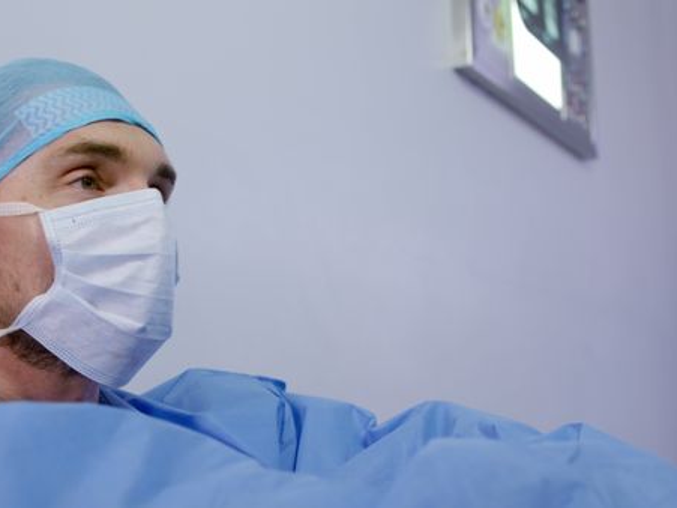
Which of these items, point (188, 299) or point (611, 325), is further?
point (611, 325)

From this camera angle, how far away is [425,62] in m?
1.54

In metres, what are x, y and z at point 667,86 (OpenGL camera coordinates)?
(1.05, 0.53, -2.98)

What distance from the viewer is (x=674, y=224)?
2.87 metres

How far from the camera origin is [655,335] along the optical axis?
250 centimetres

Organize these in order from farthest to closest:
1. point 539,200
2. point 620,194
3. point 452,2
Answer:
1. point 620,194
2. point 539,200
3. point 452,2

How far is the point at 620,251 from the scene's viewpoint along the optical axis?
7.65ft

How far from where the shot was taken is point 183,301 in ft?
3.51

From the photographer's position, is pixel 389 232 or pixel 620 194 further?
pixel 620 194

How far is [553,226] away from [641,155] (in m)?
0.82

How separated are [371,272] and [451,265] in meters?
0.24

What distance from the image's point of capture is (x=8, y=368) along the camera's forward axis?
817mm

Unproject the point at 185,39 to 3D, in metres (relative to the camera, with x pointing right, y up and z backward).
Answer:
(-0.18, 0.25, -1.10)

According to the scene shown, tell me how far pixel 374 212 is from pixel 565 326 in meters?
0.73

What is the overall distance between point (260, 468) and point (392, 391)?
82cm

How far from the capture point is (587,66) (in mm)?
2185

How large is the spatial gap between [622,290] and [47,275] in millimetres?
1766

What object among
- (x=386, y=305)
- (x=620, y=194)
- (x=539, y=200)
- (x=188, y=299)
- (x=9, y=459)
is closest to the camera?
(x=9, y=459)

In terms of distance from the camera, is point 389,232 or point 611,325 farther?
point 611,325

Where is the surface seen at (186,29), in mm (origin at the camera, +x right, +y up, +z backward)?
(-179, 265, -1110)

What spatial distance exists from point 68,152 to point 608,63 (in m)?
1.93

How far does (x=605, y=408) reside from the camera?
82.8 inches

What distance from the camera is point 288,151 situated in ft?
4.01
